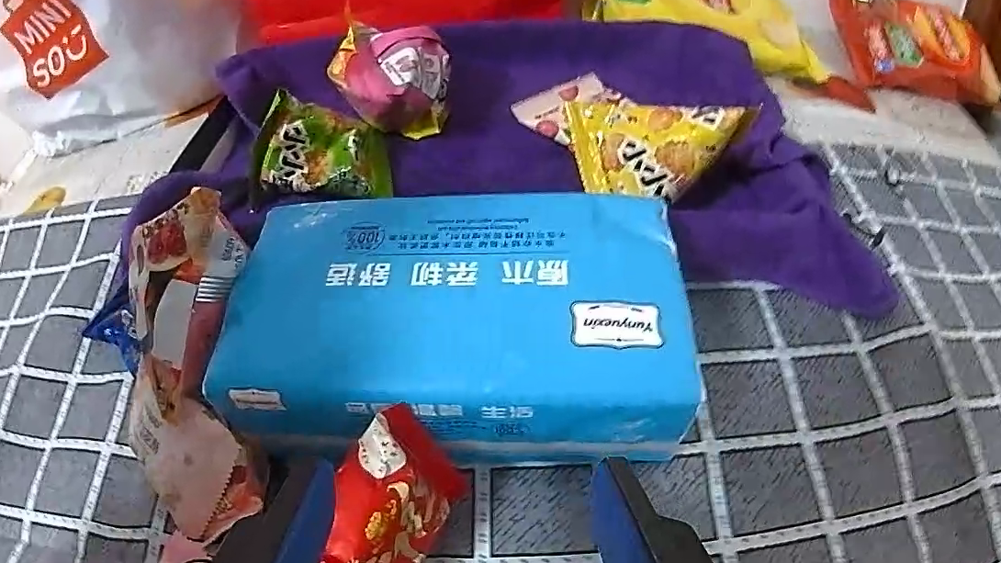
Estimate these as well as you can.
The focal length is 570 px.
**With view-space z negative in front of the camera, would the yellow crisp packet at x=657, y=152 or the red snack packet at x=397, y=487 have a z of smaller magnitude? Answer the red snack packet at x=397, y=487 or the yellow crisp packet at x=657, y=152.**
the red snack packet

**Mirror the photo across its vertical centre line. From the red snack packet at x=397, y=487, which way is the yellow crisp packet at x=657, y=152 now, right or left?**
left

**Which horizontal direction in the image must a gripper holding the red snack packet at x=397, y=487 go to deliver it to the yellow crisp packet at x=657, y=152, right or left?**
right

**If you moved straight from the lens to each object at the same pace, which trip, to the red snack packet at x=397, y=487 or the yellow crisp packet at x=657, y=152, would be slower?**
the yellow crisp packet

